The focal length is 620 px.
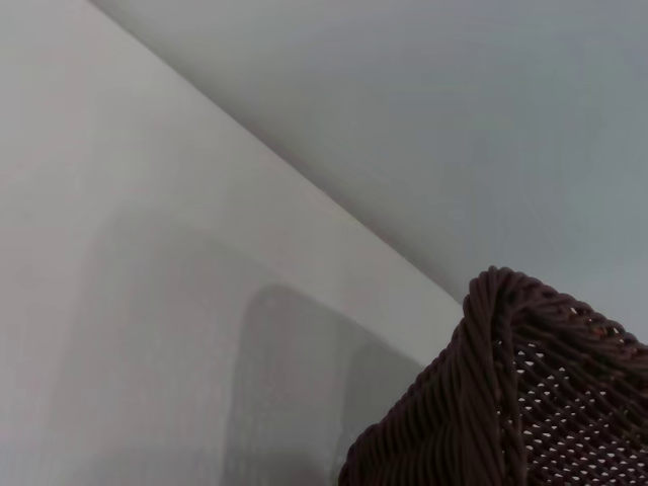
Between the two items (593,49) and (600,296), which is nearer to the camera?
(593,49)

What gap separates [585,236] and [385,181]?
0.491 ft

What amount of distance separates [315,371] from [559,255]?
0.774 ft

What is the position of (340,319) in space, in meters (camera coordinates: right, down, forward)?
(0.012, 0.039, 0.327)

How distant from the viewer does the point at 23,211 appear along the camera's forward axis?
204 millimetres

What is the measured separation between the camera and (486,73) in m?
0.328

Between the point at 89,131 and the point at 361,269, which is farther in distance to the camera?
the point at 361,269

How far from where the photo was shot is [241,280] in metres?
0.275

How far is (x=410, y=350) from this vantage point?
1.220ft

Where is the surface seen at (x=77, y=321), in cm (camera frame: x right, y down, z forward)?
(-7.8, 2.5, 20.2)

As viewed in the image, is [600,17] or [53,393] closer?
[53,393]

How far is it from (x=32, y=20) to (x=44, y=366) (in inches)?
5.59

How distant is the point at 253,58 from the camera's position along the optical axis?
320 millimetres

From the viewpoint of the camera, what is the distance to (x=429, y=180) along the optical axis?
38.7cm

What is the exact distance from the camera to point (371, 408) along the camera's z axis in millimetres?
310

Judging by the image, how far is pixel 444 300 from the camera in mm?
454

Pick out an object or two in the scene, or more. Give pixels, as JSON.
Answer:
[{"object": "basket", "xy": [506, 396]}]

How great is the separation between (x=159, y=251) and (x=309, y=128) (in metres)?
0.143
